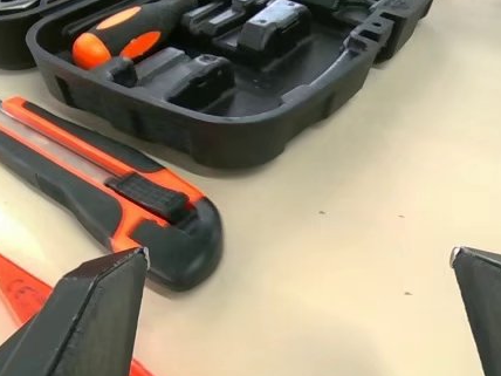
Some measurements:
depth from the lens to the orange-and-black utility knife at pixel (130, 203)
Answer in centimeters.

16.3 cm, roughly.

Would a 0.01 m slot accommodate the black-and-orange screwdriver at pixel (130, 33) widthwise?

no

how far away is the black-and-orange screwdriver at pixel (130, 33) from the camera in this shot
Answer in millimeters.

I'd say 226 mm.

